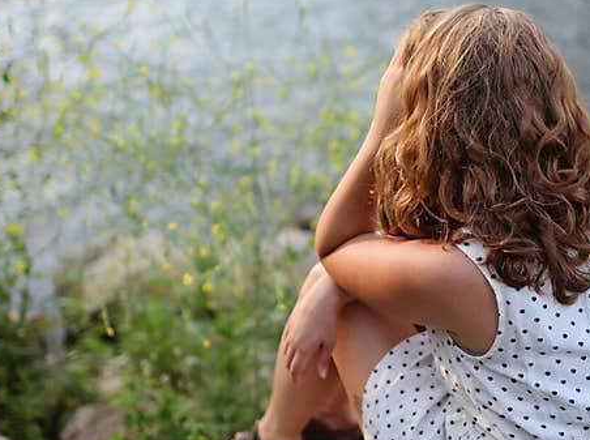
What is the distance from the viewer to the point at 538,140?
75.3 inches

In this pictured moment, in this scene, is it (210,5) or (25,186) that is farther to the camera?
(210,5)

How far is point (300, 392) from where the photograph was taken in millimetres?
2337

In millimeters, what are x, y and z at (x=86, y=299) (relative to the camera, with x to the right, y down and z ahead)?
(-687, 264, 3735)

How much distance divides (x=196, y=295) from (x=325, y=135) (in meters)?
0.71

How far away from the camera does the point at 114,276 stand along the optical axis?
3878 millimetres

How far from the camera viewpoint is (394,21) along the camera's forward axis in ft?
18.2

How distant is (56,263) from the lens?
3.96 meters

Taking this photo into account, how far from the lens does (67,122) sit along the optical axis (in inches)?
136

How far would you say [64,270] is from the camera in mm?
3896

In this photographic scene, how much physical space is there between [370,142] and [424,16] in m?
0.26

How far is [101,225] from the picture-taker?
139 inches

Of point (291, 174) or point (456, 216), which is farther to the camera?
point (291, 174)

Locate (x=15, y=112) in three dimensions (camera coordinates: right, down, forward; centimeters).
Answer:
(-75, -29, 307)

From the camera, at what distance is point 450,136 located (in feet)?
6.30

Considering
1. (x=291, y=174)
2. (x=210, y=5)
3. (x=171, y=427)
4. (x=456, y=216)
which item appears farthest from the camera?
(x=210, y=5)

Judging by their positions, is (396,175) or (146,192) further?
(146,192)

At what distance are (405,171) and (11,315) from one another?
190 cm

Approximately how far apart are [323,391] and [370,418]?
26cm

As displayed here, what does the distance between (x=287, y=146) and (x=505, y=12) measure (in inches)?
88.9

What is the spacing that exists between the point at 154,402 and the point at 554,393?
1362mm

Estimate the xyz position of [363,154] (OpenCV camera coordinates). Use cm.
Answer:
(13, -12, 216)

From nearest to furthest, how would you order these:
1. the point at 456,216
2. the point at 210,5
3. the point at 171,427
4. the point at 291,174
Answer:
the point at 456,216 → the point at 171,427 → the point at 291,174 → the point at 210,5
